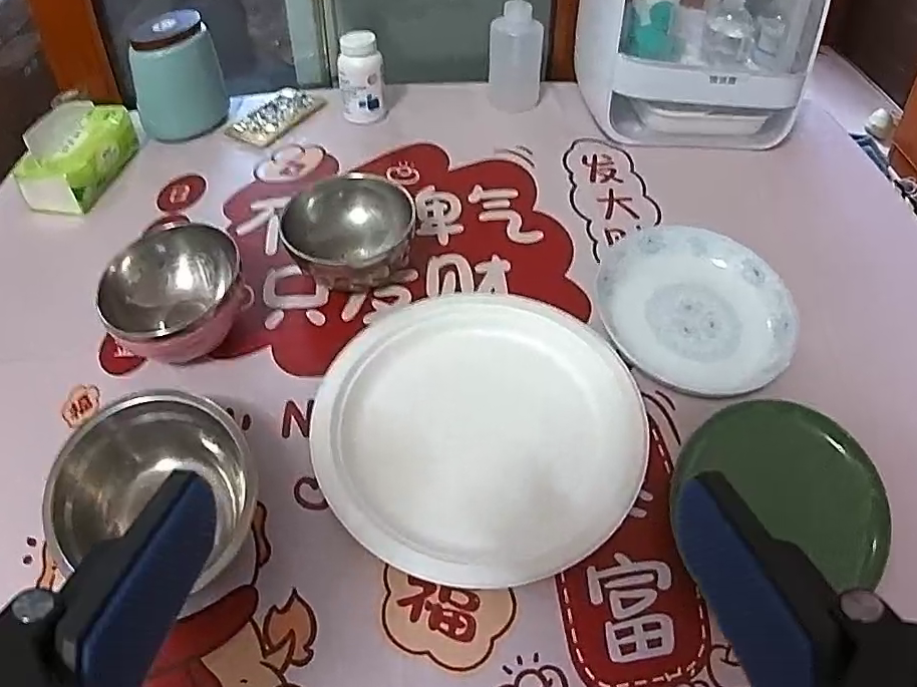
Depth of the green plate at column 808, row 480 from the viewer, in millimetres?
Around 371 millimetres
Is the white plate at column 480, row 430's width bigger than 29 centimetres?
No
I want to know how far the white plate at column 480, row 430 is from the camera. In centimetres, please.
Around 42.2 centimetres
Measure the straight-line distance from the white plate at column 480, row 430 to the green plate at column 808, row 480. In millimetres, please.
Around 244 millimetres
